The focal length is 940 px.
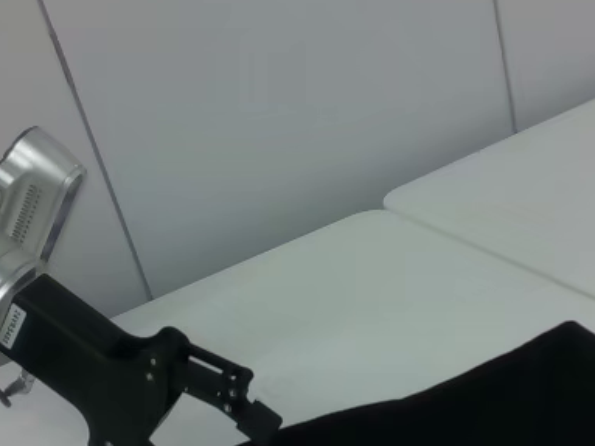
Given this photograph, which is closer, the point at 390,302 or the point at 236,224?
the point at 390,302

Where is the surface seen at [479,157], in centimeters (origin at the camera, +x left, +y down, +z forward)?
(-16.9, -6.0, 89.2)

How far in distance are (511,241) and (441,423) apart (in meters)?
0.231

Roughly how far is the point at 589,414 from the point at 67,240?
492 mm

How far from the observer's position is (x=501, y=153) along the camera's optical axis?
890 millimetres

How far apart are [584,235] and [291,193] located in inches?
11.60

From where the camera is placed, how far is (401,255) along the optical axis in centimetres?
74.9

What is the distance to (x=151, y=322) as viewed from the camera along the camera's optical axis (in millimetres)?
758

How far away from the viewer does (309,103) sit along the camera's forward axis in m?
0.871

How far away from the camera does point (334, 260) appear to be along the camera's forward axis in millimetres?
774

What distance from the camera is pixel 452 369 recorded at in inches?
22.81

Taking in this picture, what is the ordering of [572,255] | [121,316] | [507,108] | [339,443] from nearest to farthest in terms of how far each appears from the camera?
[339,443] → [572,255] → [121,316] → [507,108]

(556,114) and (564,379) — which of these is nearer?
(564,379)

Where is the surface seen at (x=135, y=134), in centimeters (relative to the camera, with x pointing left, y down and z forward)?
(14.1, -7.7, 82.1)

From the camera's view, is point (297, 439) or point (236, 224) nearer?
point (297, 439)

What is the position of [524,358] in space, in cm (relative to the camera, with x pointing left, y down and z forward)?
(-13.5, 8.1, 56.4)

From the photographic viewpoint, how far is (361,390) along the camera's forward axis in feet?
1.912

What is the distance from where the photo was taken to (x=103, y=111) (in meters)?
0.805

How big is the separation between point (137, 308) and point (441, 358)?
0.302 meters

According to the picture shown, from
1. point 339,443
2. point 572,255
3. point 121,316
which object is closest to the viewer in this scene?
point 339,443

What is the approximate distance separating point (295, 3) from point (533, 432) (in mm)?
470

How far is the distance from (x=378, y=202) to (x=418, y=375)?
366 mm

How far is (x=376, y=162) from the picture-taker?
0.916m
